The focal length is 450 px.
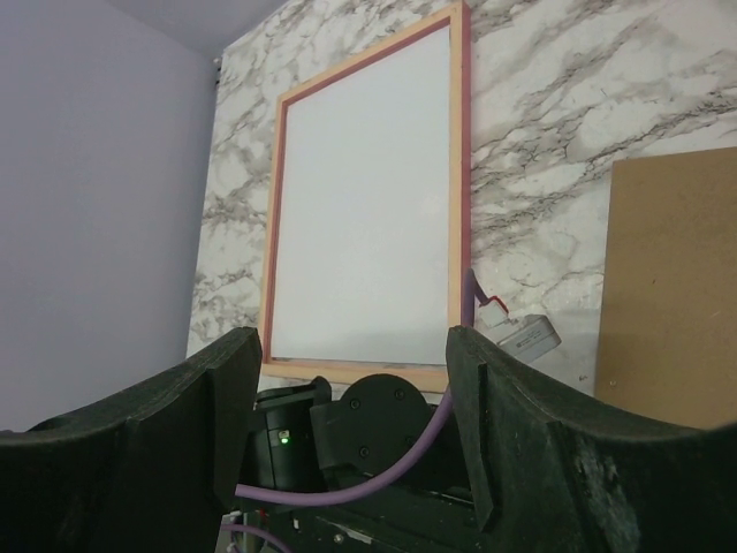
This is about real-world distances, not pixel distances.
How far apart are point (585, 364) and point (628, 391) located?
38mm

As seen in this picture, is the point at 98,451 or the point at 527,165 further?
the point at 527,165

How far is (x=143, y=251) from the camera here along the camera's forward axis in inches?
32.92

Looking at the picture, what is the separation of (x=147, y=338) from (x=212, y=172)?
335 millimetres

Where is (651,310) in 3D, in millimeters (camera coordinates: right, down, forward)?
(223, 25, 358)

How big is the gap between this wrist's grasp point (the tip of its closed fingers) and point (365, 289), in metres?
0.415

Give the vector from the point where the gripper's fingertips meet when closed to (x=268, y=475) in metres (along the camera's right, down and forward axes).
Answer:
(-0.063, 0.112, 0.152)

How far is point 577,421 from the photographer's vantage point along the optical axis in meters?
0.073

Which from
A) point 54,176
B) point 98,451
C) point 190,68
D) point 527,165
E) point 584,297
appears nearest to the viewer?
point 98,451

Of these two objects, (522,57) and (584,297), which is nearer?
(584,297)

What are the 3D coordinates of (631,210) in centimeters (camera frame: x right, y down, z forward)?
(21.9, -5.8, 37.8)

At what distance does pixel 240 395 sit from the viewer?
0.125 m

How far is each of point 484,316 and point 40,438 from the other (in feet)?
1.354

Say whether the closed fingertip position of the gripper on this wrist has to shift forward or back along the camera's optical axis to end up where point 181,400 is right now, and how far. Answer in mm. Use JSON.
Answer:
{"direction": "back", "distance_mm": 61}

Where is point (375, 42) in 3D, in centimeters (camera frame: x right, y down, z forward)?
(0.6, -32.8, 62.2)

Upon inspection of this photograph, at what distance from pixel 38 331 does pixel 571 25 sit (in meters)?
0.839

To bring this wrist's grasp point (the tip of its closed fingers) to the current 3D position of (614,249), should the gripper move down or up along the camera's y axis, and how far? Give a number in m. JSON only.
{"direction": "up", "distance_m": 0.045}

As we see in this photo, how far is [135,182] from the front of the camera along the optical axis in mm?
835

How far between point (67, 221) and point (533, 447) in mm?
867

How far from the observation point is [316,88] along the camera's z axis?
68.4 cm

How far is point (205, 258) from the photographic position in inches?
32.90

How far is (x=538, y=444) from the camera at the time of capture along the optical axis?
0.073 m

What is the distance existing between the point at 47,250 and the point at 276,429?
632mm

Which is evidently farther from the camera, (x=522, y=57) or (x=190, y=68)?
(x=190, y=68)

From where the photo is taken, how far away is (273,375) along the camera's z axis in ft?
2.097

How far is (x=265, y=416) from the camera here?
31.8cm

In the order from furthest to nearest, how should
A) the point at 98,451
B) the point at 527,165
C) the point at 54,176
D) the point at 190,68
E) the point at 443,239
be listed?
the point at 190,68, the point at 54,176, the point at 443,239, the point at 527,165, the point at 98,451
